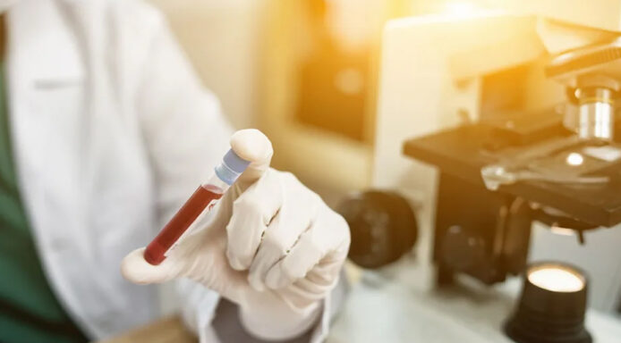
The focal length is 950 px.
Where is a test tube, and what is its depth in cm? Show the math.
Pixel: (195, 207)
Opposite edges: (148, 262), (240, 157)
Size in pixels = sqrt((240 - 148)^2 + (262 - 157)^2) = 140 px
Actual size: about 8.0 cm
Distance from the camera = focal length * actual size / size in pixels = 950 * 8.0 / 140 = 54.3 cm
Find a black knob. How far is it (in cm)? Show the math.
Pixel: (378, 227)
Opposite edges: (368, 191), (389, 263)
Size in pixels = sqrt((389 - 368)^2 + (263 - 191)^2) = 75 px
Actual size: about 5.7 cm
Distance from the camera = focal length * actual size / size in pixels = 950 * 5.7 / 75 = 72.2 cm
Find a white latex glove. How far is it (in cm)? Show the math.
Pixel: (259, 247)
Opposite edges: (123, 274), (347, 230)
Size in pixels = sqrt((347 - 123)^2 + (274 - 230)^2) = 228 px
Actual size: about 14.2 cm
Distance from the camera = focal length * actual size / size in pixels = 950 * 14.2 / 228 = 59.2 cm
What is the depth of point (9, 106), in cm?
86.6
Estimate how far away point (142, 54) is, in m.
0.905
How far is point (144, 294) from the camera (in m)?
0.931
